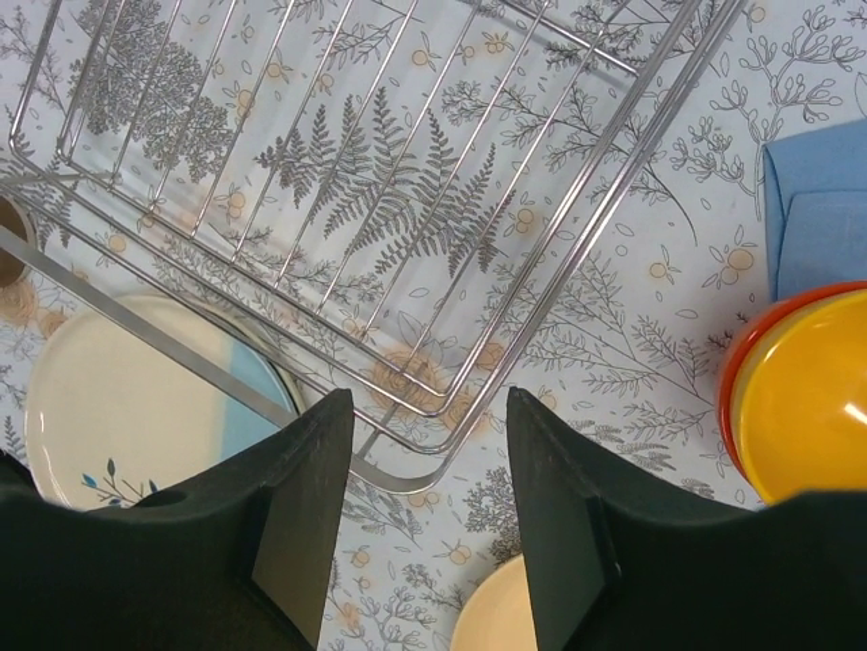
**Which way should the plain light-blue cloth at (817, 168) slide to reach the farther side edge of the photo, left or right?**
left

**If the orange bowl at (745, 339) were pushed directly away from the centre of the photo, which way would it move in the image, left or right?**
right

